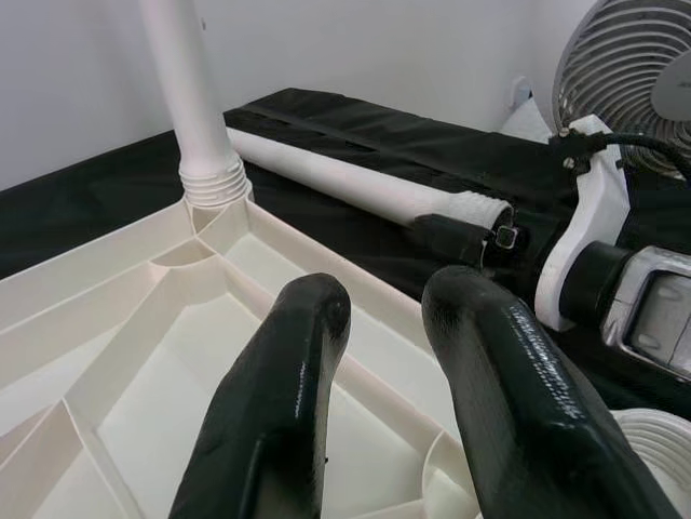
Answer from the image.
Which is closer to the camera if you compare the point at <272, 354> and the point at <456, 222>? The point at <272, 354>.
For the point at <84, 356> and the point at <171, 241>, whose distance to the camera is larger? The point at <171, 241>.
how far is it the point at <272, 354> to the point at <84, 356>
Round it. 0.25m.
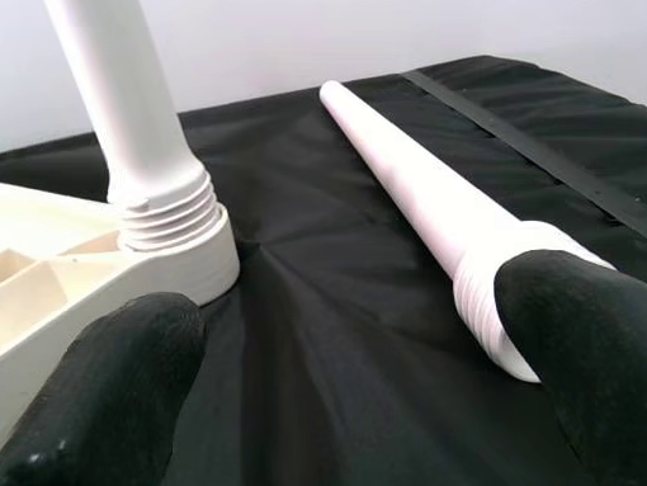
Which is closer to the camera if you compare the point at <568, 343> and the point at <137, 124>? The point at <568, 343>.
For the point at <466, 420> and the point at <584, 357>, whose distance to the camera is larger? The point at <466, 420>.
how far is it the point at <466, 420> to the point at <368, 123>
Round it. 0.22m.
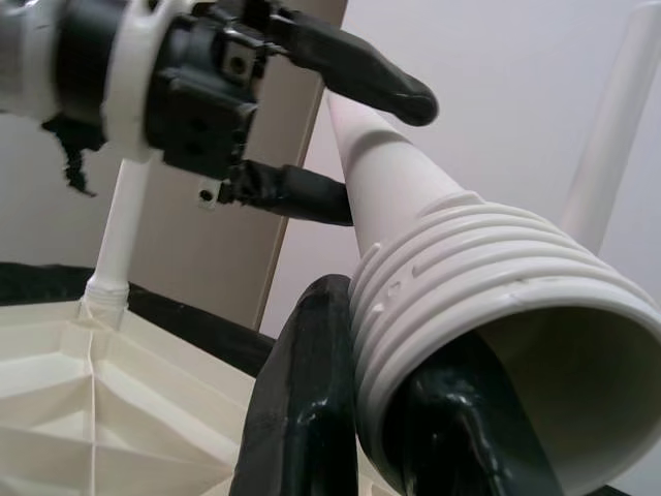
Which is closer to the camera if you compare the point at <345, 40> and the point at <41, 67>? The point at <41, 67>.
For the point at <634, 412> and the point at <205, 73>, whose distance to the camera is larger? The point at <205, 73>.
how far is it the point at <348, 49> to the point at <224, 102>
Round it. 0.05m.
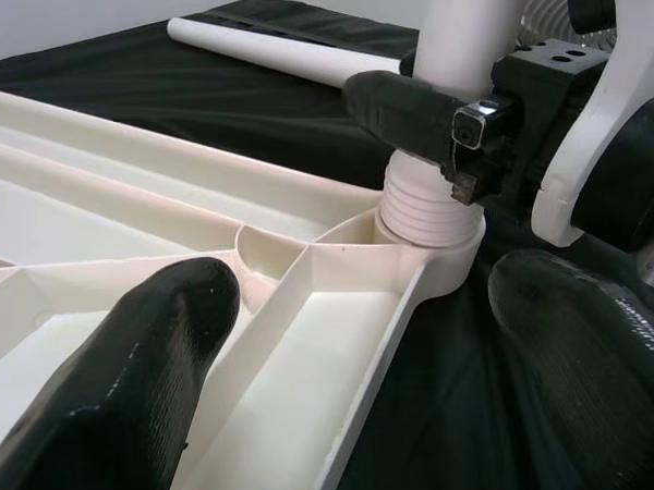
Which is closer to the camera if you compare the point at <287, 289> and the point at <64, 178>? The point at <287, 289>.
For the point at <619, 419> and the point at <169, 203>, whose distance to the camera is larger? The point at <169, 203>.
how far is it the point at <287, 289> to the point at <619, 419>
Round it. 0.13m.
